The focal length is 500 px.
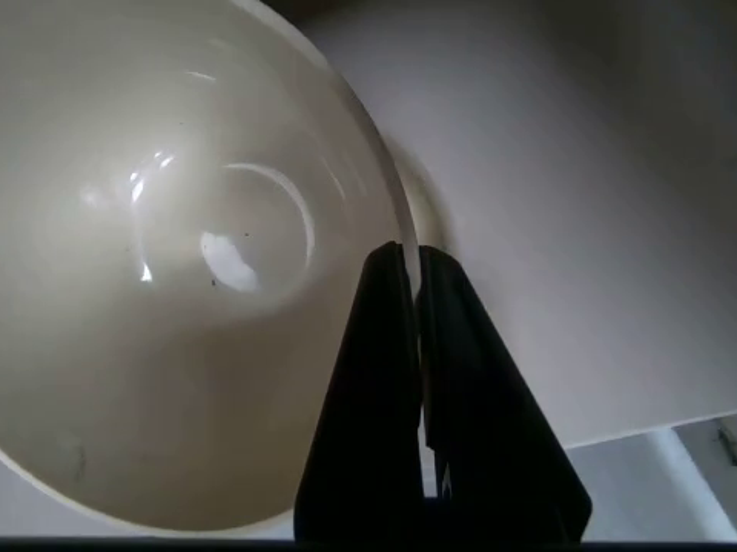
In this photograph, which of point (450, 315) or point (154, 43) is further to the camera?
point (154, 43)

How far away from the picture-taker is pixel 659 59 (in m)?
0.20

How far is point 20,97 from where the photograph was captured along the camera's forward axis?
14.4cm

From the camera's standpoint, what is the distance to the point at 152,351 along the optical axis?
0.18m

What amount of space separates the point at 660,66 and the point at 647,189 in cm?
5.1

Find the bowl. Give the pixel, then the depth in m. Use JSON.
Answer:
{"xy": [131, 262], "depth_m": 0.186}

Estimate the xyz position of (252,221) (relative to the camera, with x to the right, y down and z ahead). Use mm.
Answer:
(-43, -20, 185)

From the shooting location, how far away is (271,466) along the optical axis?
0.15m

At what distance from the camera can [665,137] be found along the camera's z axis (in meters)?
0.20

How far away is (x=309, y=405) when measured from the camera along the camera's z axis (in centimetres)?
16.1

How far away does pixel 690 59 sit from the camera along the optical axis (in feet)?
0.65

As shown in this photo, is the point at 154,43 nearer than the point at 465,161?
Yes

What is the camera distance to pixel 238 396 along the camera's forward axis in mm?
174

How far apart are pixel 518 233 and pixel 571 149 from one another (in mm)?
43

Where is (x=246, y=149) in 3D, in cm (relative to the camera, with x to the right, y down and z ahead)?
(-4.2, -4.4, 17.5)

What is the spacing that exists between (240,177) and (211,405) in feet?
0.27

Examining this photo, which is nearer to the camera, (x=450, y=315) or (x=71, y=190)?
(x=450, y=315)

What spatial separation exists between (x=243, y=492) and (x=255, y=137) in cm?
11.3
